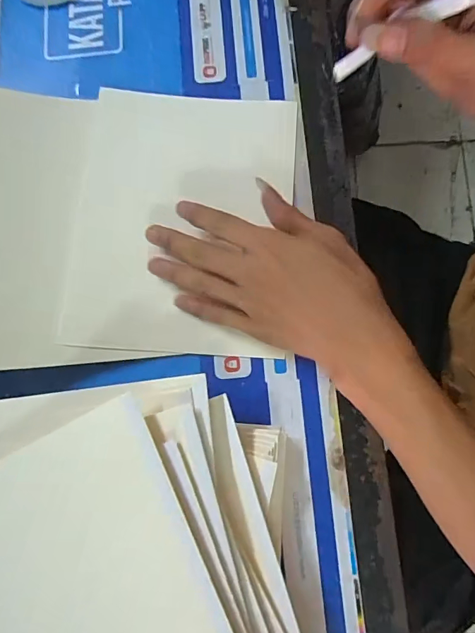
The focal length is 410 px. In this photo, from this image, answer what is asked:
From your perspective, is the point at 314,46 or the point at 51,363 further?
the point at 314,46

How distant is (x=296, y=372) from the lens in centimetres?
29.9

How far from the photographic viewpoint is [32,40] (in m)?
0.36

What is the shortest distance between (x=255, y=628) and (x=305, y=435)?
11.3 cm

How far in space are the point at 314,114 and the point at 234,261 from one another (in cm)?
15.8

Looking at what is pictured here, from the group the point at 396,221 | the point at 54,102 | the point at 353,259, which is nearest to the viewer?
the point at 353,259

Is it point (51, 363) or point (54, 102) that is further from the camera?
point (54, 102)

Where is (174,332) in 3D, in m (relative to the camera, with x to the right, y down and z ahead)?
(-0.046, 0.011, 0.309)

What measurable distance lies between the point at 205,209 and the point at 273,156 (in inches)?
3.27

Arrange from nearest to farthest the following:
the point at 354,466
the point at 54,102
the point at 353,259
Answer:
the point at 353,259 < the point at 354,466 < the point at 54,102

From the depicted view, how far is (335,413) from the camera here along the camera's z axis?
29.2 cm

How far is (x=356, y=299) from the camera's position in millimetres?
243

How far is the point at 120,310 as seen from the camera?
1.042 ft

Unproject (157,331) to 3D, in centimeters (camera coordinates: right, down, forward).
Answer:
(-5.9, 1.0, 30.9)

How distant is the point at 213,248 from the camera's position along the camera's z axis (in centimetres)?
28.3

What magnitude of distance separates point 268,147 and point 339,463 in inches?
9.81

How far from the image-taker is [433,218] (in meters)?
1.08

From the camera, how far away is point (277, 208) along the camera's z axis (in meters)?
0.28

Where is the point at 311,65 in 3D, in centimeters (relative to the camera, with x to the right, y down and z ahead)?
(6.4, -21.6, 33.9)

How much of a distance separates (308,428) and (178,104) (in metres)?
0.28

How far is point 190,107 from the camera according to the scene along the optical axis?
1.105 feet

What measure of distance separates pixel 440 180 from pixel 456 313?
796mm

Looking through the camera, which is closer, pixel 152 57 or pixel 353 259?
pixel 353 259
